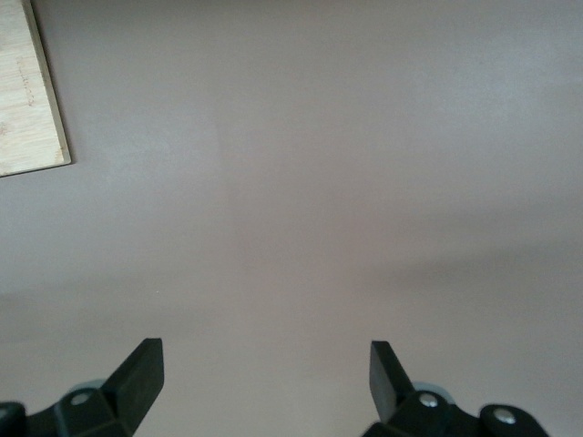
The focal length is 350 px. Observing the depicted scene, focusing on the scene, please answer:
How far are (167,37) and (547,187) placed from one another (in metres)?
0.589

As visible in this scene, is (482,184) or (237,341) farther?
(237,341)

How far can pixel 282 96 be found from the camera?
50.4 centimetres

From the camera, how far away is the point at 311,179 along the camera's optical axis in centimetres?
52.0

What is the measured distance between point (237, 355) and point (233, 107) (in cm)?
38.7

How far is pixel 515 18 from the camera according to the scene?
1.557ft

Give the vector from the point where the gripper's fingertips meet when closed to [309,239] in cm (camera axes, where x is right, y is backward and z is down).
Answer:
(3.4, -37.0, -3.0)

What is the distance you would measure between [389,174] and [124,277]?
1.443 ft

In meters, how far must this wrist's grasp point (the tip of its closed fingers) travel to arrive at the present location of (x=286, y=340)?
0.419

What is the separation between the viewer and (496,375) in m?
0.554

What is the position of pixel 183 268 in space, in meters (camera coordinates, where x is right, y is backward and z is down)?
(-0.172, -0.550, 0.075)

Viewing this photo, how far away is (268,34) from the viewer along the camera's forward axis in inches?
19.36

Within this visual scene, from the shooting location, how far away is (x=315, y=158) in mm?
515

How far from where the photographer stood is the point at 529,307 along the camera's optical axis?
0.535 meters

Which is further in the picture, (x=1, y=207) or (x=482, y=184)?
(x=1, y=207)

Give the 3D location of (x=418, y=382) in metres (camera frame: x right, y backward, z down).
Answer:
(0.198, -0.555, 0.259)

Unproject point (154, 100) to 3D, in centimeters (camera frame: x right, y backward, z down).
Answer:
(-20.4, -51.3, -17.5)

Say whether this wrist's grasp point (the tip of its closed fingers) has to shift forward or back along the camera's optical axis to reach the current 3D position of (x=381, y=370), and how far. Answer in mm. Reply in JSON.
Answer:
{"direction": "back", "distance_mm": 37}

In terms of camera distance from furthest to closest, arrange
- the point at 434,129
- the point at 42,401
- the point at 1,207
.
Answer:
1. the point at 42,401
2. the point at 1,207
3. the point at 434,129

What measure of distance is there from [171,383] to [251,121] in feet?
1.460

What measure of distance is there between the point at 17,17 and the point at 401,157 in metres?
0.572

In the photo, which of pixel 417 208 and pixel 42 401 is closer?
pixel 417 208

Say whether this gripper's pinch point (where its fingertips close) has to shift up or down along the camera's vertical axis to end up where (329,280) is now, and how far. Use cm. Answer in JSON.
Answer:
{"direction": "down", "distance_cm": 3.4}

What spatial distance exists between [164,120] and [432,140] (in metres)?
0.390

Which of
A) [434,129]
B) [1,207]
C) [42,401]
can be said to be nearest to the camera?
[434,129]

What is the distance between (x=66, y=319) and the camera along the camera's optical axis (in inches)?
22.54

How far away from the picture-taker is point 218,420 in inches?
23.18
